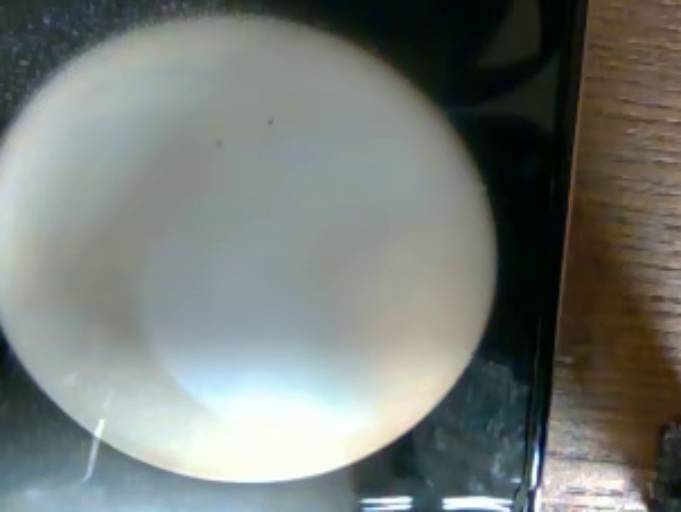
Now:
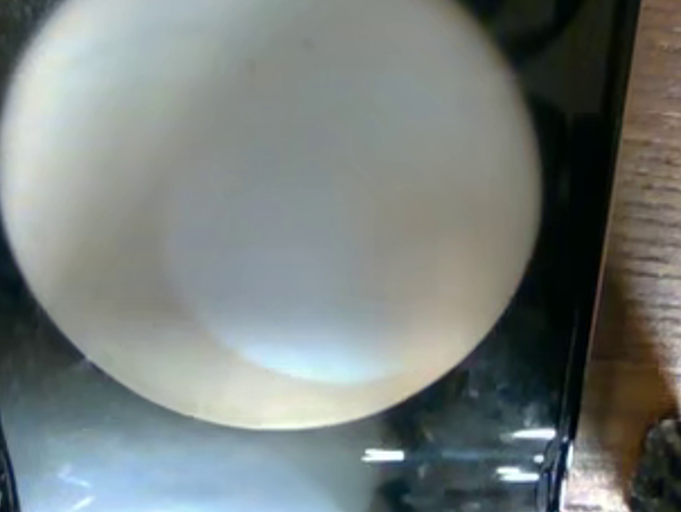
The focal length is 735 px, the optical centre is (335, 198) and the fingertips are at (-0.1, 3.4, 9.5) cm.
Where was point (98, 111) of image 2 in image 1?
[76, 186]
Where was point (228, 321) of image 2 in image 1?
[199, 376]
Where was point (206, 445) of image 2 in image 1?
[185, 499]
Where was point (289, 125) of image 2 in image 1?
[256, 196]
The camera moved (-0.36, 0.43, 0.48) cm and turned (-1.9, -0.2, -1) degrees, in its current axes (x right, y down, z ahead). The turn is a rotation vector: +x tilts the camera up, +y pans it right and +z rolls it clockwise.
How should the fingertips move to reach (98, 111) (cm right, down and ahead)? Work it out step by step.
Match in image 1: (76, 186)
Lens distortion: small
Without the rotation = (76, 186) rotated by (1.9, 0.2, 1) degrees = (79, 157)
Parallax in y = 157 - 111 = 46 px
Pixels from centre = 157 - 198 = -41 px
Depth = (focal length * move down - pixels from centre * move ahead) / parallax = (735 * 0.43 - (-41) * 0.48) / 46 = (316.05 - (-19.68)) / 46 = 335.73 / 46 = 7.3 cm
Right of the camera = (x - centre x) * depth / focal length = (98 - 335) * 7.3 / 735 = -2.4 cm
Down from the camera = (y - centre y) * depth / focal length = (111 - 198) * 7.3 / 735 = -0.9 cm
Offset = (right, down, depth) - fingertips = (-2.4, -0.9, 7.3) - (-0.1, 3.4, 9.5) = (-2.3, -4.3, -2.2) cm
Would closing now pinch that exact spot? no
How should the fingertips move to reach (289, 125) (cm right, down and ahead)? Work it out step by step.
Match in image 1: (256, 196)
Lens distortion: small
Without the rotation = (256, 196) rotated by (1.9, 0.2, 1) degrees = (259, 170)
Parallax in y = 170 - 125 = 45 px
Pixels from centre = 170 - 198 = -28 px
Depth = (focal length * move down - pixels from centre * move ahead) / parallax = (735 * 0.43 - (-28) * 0.48) / 45 = (316.05 - (-13.44)) / 45 = 329.49 / 45 = 7.3 cm
Right of the camera = (x - centre x) * depth / focal length = (289 - 335) * 7.3 / 735 = -0.5 cm
Down from the camera = (y - centre y) * depth / focal length = (125 - 198) * 7.3 / 735 = -0.7 cm
Offset = (right, down, depth) - fingertips = (-0.5, -0.7, 7.3) - (-0.1, 3.4, 9.5) = (-0.4, -4.1, -2.2) cm
Would closing now pinch that exact spot? no
